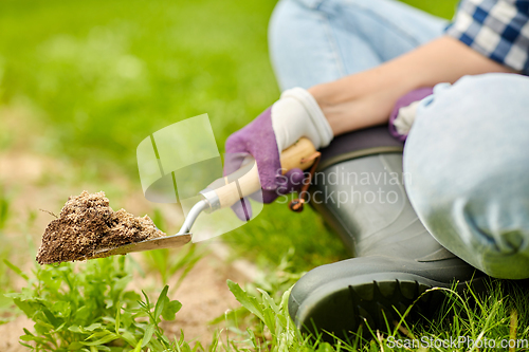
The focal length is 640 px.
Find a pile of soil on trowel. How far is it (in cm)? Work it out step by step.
Pixel: (91, 229)
Opposite edges: (42, 239), (149, 218)
Apparent size = √((149 − 42)² + (239 − 218)²) = 109 px
Physical size ≈ 11.2 cm
Depth = focal length × physical size / apparent size = 640 × 11.2 / 109 = 65.8 cm
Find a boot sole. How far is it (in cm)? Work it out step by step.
Pixel: (369, 302)
Opposite edges: (295, 317), (481, 283)
Apparent size = √((481 − 295)² + (317 − 283)²) = 189 px
Physical size ≈ 19.1 cm
Depth = focal length × physical size / apparent size = 640 × 19.1 / 189 = 64.7 cm
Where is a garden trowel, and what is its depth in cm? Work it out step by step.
Pixel: (222, 198)
Opposite edges: (93, 257), (311, 145)
Apparent size = √((311 − 93)² + (257 − 145)²) = 245 px
Physical size ≈ 27.3 cm
Depth = focal length × physical size / apparent size = 640 × 27.3 / 245 = 71.3 cm
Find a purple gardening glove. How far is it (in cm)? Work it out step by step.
Pixel: (276, 141)
Opposite edges: (232, 207), (311, 95)
Apparent size = √((311 − 232)² + (207 − 95)²) = 137 px
Physical size ≈ 16.2 cm
Depth = focal length × physical size / apparent size = 640 × 16.2 / 137 = 75.7 cm
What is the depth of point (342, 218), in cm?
79.6
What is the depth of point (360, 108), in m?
0.83
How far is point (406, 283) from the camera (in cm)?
64.2
